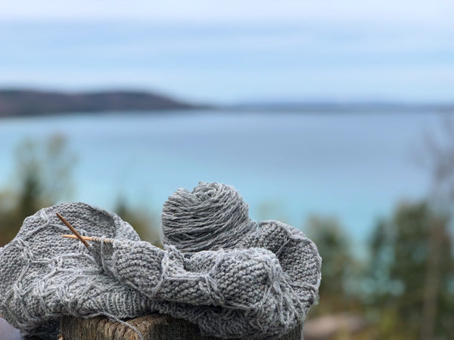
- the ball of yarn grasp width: 9 cm
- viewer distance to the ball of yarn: 98 cm
